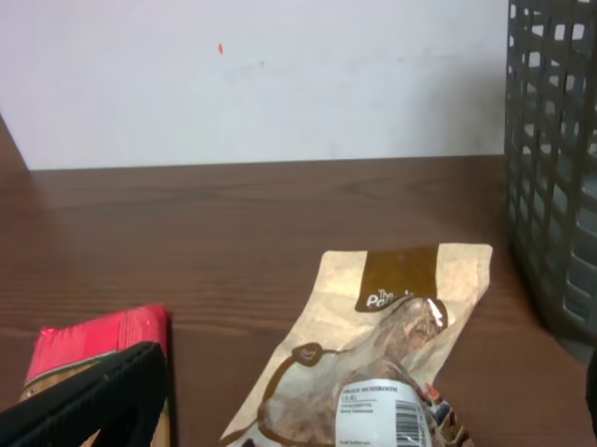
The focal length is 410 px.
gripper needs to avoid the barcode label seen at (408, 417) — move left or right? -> Left
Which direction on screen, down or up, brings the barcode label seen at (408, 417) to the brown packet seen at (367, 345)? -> Up
